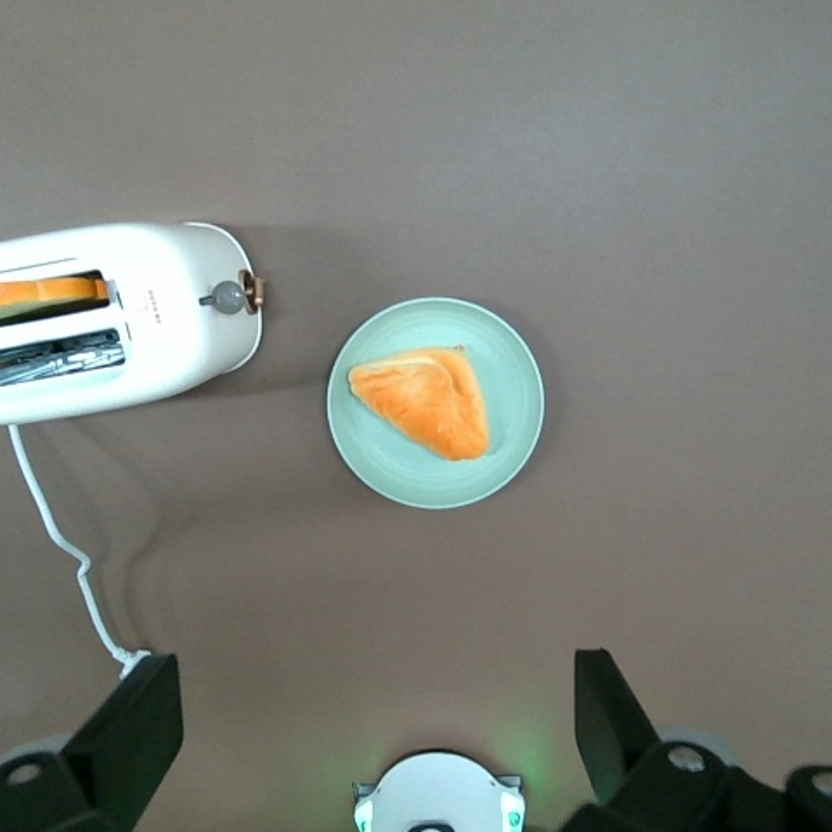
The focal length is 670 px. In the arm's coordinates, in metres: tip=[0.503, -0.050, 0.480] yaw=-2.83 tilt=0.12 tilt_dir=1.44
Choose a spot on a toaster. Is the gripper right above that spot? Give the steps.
Toaster: pixel (77, 321)
Going straight down, the gripper lands at: (442, 355)
Offset right in the image ≈ -0.251 m
Offset up in the image ≈ 0.048 m
Image right, in the arm's axes = (cos(yaw), sin(yaw)) = (cos(-2.83), sin(-2.83)) = (-0.952, -0.307)
Image up, in the arm's axes = (-sin(yaw), cos(yaw)) = (0.307, -0.952)
Move = offset right × image right + offset up × image up = -0.251 × (-0.952, -0.307) + 0.048 × (0.307, -0.952) = (0.254, 0.031) m
Goal = tip + move = (0.503, -0.050) + (0.254, 0.031) = (0.757, -0.019) m
Distance to move = √(0.254² + 0.031²) = 0.256 m
Lined up (within 0.02 m)? 0.256 ≥ 0.02, so no
